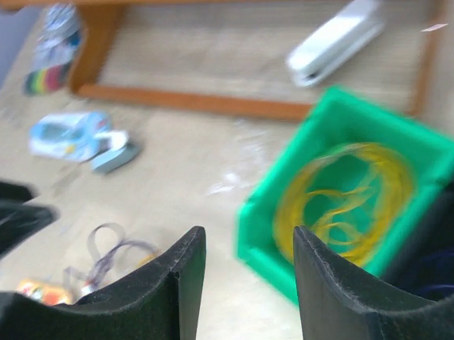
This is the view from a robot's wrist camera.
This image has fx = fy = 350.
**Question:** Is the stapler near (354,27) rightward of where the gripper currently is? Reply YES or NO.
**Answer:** YES

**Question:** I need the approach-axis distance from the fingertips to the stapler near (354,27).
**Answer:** Around 262 millimeters forward.

